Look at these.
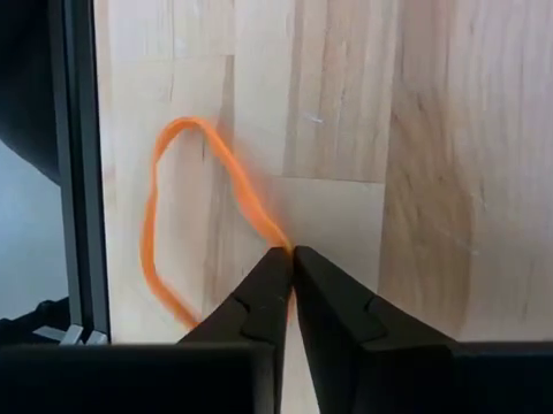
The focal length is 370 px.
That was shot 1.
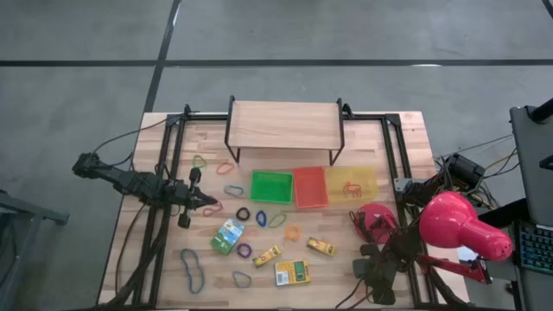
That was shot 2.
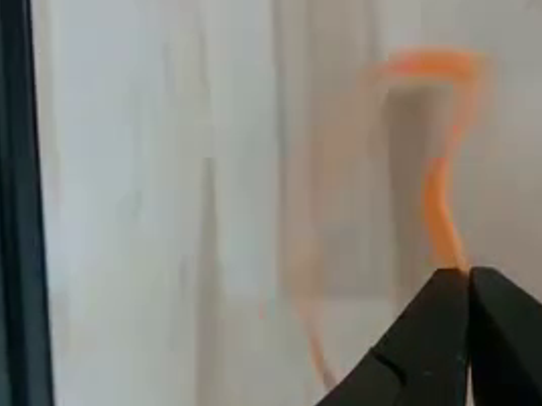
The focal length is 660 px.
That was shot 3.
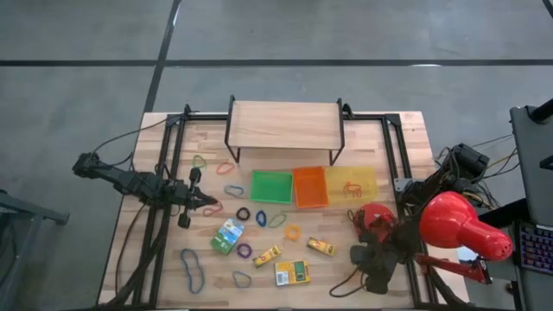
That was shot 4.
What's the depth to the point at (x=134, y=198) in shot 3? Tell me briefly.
Somewhere near 17.9 cm.
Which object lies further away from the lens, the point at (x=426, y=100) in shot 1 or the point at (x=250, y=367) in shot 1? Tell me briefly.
Looks like the point at (x=426, y=100) in shot 1.
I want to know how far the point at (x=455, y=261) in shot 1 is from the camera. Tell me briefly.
Roughly 8.9 cm.
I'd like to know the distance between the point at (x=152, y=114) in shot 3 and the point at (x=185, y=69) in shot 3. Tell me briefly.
Approximately 1.4 cm.
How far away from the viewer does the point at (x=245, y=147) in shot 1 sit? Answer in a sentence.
Its depth is about 10.6 cm.
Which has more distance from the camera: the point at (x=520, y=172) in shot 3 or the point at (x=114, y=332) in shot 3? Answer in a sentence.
The point at (x=114, y=332) in shot 3 is further away.
